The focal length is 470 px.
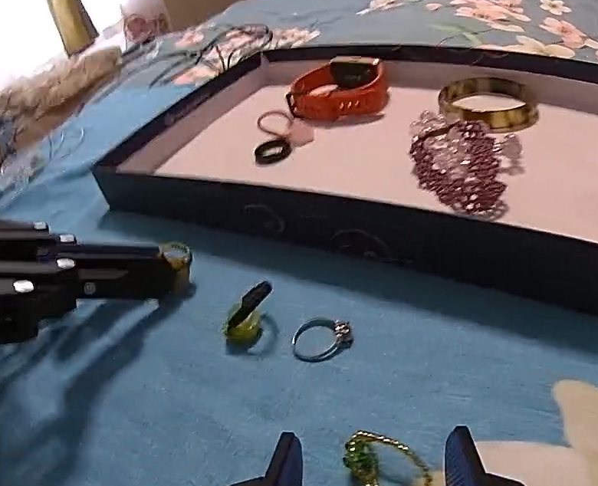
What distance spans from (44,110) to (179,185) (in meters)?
2.118

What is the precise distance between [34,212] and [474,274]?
0.331 meters

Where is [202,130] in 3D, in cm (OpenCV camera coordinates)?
(-7.4, -8.6, 34.6)

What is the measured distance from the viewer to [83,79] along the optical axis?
202.2 centimetres

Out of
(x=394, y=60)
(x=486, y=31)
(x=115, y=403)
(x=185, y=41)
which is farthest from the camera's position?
(x=185, y=41)

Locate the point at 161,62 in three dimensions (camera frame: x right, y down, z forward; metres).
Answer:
(-0.317, -0.414, 0.984)

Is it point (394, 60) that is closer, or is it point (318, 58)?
point (394, 60)

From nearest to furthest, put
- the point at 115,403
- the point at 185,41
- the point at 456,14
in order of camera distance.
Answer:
the point at 115,403, the point at 456,14, the point at 185,41

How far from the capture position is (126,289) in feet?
0.602

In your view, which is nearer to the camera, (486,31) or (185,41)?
(486,31)

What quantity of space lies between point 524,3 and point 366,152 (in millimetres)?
683

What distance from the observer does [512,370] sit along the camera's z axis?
133 mm

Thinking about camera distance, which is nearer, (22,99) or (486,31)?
(486,31)

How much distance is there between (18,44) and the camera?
2023 mm

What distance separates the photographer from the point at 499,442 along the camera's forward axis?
116 millimetres

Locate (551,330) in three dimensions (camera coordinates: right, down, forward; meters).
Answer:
(0.085, 0.027, 0.141)

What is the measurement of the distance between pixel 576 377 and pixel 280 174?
0.186 meters

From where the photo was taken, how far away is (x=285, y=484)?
0.317 feet

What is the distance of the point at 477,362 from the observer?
0.140m

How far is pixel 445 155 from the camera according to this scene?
0.743ft

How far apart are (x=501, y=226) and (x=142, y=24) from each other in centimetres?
270.7

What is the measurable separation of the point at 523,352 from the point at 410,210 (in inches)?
2.43

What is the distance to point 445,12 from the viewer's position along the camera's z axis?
1.987 ft
